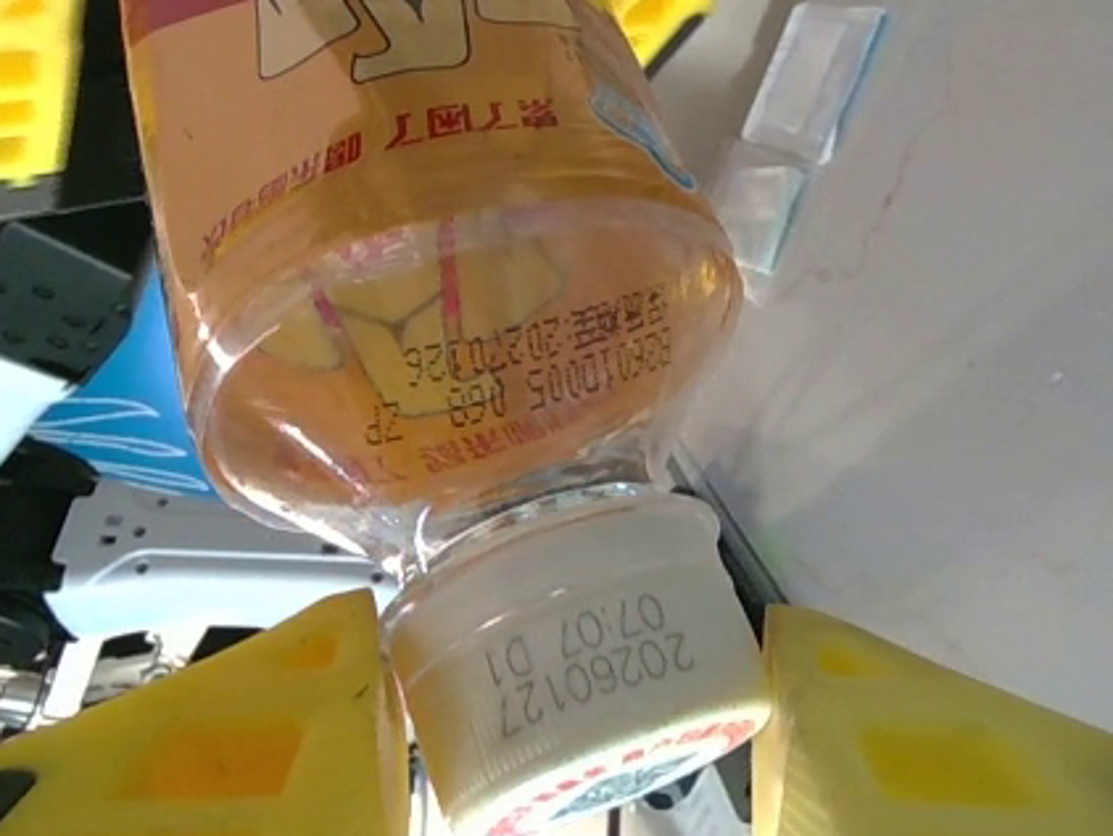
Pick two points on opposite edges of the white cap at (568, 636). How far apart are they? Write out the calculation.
Actual span ≈ 2.5 cm
Edge pixels: (530, 520), (623, 800)
Span in pixels = √((623 - 530)² + (800 - 520)²) = 295 px
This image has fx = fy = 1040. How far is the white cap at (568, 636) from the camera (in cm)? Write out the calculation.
Distance from the camera = focal length × actual span / span in pixels = 1040 × 2.5 / 295 = 8.8 cm
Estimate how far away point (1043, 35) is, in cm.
47.2
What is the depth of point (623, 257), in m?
0.093
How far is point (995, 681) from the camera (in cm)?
38.0
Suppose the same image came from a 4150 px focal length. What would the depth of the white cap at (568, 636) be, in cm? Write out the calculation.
Distance from the camera = focal length × actual span / span in pixels = 4150 × 2.5 / 295 = 35.2 cm
